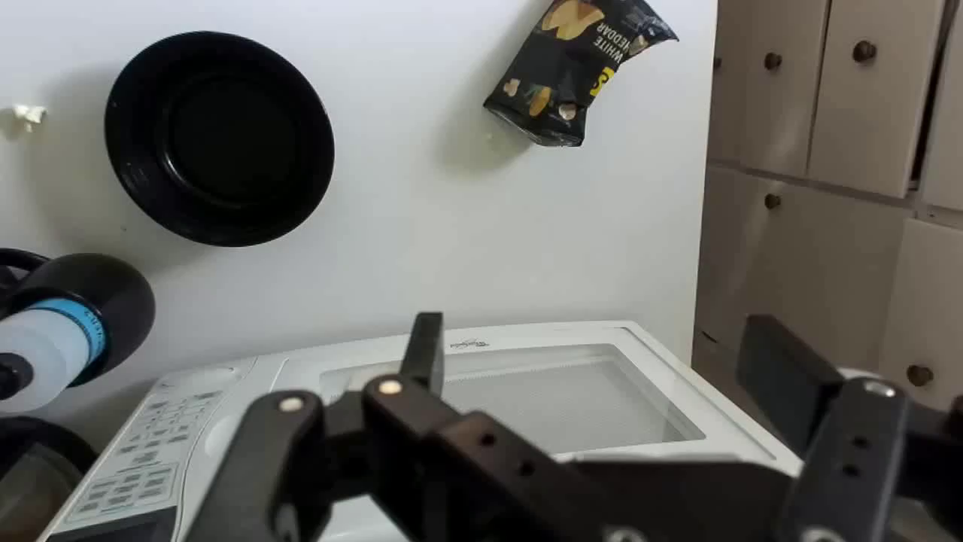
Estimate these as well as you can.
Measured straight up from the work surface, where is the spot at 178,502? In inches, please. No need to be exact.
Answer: 10 inches
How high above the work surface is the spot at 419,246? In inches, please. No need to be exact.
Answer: 0 inches
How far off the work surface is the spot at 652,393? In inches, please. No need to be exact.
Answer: 6 inches
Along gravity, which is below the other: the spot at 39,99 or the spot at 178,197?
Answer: The spot at 39,99
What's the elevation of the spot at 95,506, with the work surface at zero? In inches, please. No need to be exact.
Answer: 9 inches
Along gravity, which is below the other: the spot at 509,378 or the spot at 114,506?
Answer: The spot at 509,378
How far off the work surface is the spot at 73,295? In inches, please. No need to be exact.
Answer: 4 inches
